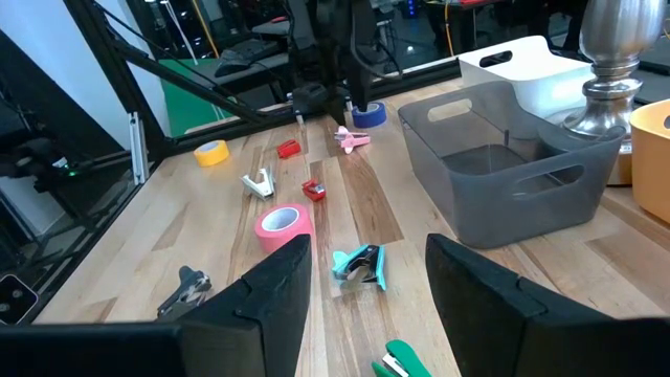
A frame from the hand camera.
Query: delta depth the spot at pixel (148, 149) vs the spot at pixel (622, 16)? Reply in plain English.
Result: Relative to the camera, the spot at pixel (148, 149) is deeper than the spot at pixel (622, 16) by 0.421 m.
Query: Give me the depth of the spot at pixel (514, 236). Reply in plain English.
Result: The spot at pixel (514, 236) appears at a camera distance of 0.289 m.
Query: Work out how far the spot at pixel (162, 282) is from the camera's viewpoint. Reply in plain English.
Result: From the viewpoint of this photo, the spot at pixel (162, 282) is 0.366 m away.
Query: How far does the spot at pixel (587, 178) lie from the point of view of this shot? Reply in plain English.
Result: The estimated depth of the spot at pixel (587, 178) from the camera is 0.262 m.
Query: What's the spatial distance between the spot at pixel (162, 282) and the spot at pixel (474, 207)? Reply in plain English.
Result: The distance from the spot at pixel (162, 282) to the spot at pixel (474, 207) is 0.328 m.
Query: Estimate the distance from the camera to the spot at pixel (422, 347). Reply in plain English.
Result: The range from the camera to the spot at pixel (422, 347) is 0.237 m.
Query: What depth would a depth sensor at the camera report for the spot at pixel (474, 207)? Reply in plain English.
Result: The spot at pixel (474, 207) is at a depth of 0.271 m.
